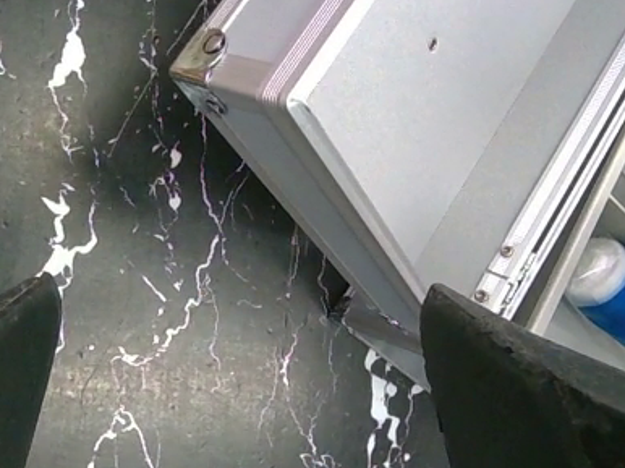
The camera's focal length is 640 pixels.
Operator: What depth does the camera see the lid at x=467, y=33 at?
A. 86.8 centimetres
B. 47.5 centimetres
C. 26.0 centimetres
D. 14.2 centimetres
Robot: C
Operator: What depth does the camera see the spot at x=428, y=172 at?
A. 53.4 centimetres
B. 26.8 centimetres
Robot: B
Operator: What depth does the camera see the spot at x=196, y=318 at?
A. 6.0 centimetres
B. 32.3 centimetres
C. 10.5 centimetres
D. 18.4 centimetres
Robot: B
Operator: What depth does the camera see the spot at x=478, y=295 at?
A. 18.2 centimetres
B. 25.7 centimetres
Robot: B
